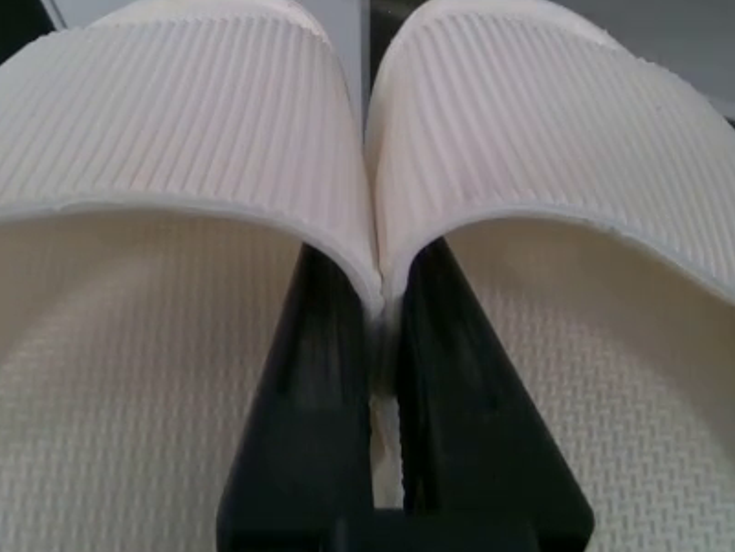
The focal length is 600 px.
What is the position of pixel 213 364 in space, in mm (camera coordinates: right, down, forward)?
(-36, 20, 138)

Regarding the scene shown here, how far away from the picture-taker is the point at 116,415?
13.3cm

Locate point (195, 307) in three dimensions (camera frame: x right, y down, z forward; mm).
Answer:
(-43, 8, 146)

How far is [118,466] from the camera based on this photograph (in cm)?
12.6

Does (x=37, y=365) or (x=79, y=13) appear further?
(x=79, y=13)

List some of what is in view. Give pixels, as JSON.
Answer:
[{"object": "cream slippers", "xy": [204, 127]}]

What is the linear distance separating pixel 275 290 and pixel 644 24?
0.34 m

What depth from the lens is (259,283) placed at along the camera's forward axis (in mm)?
148

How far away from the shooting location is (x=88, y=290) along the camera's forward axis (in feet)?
0.48

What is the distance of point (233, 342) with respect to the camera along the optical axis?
142 millimetres

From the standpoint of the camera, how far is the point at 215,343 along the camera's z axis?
0.14 m

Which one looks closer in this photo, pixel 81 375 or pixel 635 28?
pixel 81 375

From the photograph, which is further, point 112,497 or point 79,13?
point 79,13

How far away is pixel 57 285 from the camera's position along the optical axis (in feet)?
0.47

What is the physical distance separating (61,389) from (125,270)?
0.03 meters

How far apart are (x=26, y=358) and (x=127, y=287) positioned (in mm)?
28

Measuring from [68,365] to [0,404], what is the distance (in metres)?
0.02

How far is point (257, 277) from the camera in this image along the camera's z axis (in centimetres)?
14.9
